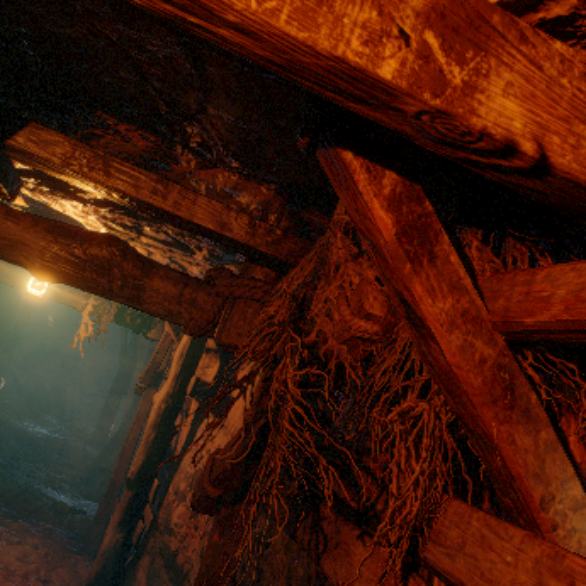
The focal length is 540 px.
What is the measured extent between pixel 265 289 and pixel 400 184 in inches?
67.4

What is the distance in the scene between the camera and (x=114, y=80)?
2.45 metres

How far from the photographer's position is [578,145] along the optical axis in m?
1.21

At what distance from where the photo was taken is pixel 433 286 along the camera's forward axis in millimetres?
1623

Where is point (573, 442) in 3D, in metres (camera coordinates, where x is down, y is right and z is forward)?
(0.49, 0.91, 1.93)

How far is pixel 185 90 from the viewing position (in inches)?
92.2

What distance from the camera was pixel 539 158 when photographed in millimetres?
1184

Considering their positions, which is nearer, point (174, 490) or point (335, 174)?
point (335, 174)

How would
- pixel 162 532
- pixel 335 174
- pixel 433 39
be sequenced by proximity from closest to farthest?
pixel 433 39 → pixel 335 174 → pixel 162 532

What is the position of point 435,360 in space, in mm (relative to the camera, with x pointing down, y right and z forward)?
(200, 415, 1695)

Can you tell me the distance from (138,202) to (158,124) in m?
0.42

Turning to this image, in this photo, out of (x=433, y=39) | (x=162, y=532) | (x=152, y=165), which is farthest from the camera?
(x=162, y=532)

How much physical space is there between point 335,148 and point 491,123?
1.75ft

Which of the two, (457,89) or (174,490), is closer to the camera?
(457,89)

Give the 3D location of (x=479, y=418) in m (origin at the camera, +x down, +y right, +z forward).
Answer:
(0.36, 0.53, 1.67)

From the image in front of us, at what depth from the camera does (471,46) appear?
44.7 inches

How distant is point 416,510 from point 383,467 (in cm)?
46

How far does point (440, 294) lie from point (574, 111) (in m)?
0.59

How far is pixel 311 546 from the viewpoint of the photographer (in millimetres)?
2504

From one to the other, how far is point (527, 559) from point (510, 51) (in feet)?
4.06

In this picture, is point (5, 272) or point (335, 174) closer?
point (335, 174)

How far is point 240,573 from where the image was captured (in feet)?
13.6

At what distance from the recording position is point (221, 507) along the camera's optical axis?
320 cm
